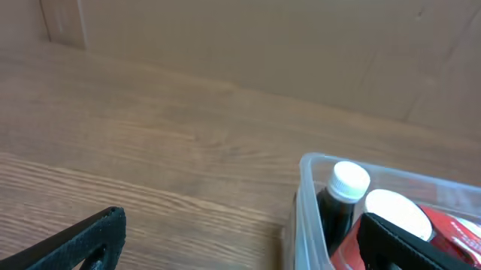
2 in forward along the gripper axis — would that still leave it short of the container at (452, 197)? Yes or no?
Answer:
yes
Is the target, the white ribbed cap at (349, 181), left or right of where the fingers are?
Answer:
right
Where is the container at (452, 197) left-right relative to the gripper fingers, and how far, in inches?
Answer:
8.6 in right
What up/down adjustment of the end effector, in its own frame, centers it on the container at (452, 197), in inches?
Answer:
3.7 in down
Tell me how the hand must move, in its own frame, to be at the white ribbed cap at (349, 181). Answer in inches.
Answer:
3.4 in right; 1.7 in down; 3.3 in forward
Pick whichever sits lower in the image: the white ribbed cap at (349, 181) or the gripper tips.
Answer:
the gripper tips
